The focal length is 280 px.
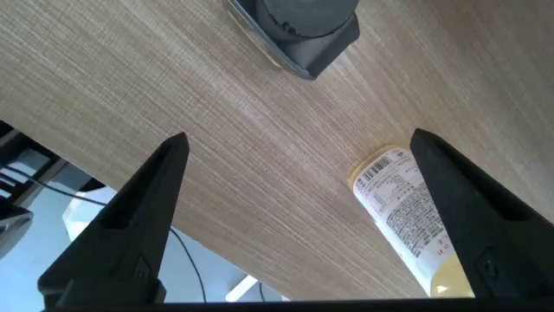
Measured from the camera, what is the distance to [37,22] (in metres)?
0.178

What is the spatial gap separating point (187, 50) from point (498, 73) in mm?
249

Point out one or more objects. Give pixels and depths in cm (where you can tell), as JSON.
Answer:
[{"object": "barcoded tube", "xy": [407, 216]}, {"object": "bench", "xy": [199, 95], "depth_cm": 20.6}]

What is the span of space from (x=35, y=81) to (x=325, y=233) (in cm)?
25.4

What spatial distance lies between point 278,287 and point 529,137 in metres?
0.278

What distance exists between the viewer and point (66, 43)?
18.4 cm

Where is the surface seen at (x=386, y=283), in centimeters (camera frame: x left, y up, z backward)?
(-11.9, -14.0, -30.4)

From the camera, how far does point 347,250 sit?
0.278 m

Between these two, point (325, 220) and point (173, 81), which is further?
point (325, 220)

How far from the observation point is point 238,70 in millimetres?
204

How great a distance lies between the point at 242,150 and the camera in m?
0.226

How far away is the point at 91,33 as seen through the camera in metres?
0.184

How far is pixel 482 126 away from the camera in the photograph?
0.251 m

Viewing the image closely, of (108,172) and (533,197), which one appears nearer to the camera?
(108,172)

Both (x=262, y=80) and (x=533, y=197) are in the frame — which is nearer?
(x=262, y=80)

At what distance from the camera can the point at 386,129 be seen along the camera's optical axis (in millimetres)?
238

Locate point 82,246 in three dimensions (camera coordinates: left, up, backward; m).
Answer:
(0.048, -0.023, -0.069)

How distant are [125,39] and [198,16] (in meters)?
0.051
